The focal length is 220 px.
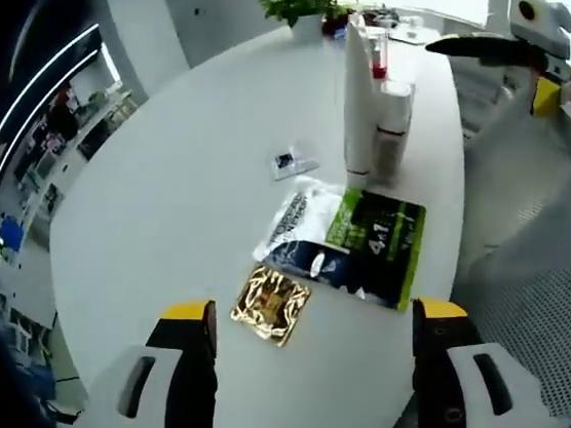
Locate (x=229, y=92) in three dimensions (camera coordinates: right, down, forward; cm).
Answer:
(-15.6, -31.9, 50.2)

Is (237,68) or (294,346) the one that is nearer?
(294,346)

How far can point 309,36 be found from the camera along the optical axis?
0.71m

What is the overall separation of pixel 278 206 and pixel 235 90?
419mm

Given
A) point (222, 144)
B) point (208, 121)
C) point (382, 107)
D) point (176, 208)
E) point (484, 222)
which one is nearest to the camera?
point (382, 107)

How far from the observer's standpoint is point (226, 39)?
2045mm

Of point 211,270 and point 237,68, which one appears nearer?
point 211,270

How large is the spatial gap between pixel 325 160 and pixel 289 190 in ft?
0.21

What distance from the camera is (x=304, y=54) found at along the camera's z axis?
586 mm

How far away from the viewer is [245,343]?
0.585ft

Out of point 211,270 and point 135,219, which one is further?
point 135,219

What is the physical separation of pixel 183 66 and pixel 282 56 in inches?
92.80

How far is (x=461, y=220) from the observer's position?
18.6cm

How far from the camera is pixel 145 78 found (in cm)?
173.1

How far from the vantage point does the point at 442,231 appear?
0.19 metres

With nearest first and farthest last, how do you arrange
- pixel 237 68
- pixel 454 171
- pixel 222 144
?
1. pixel 454 171
2. pixel 222 144
3. pixel 237 68

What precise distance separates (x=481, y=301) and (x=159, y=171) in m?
0.53

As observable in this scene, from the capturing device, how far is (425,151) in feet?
0.82

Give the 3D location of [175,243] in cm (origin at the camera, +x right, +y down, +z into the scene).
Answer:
(-14.9, 4.0, 26.4)

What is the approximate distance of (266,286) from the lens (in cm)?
20.5

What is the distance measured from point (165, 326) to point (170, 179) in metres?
0.33

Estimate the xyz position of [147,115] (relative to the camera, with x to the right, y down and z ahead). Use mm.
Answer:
(-527, -358, 632)

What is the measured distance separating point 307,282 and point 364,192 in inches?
4.68
